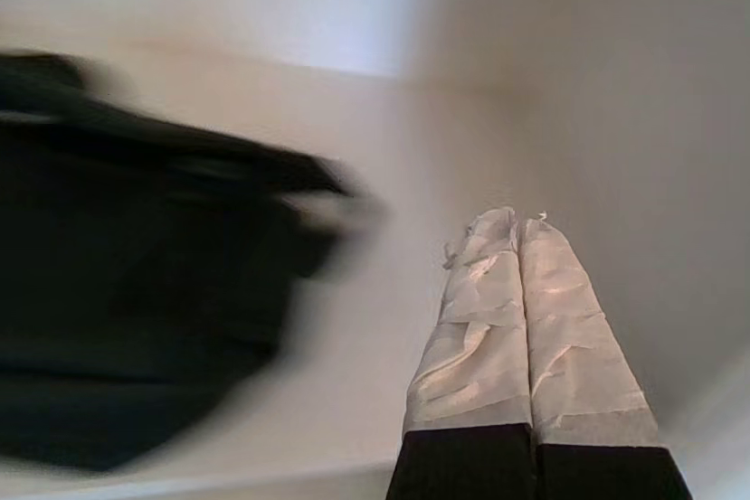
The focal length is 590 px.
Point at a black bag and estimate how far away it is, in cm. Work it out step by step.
Location: (95, 248)
Opposite edges: (62, 464), (113, 107)
Span in pixels = sqrt((113 - 62)^2 + (464 - 107)^2) = 361 px
True span: about 22.1 cm
Depth = focal length * true span / span in pixels = 590 * 22.1 / 361 = 36.1 cm
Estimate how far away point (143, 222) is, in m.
0.362
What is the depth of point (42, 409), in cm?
27.1
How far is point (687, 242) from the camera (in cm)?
52.2
